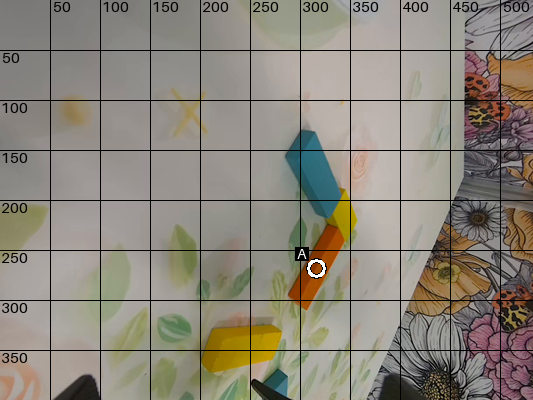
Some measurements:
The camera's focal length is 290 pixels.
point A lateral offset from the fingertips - 7.8 cm to the right
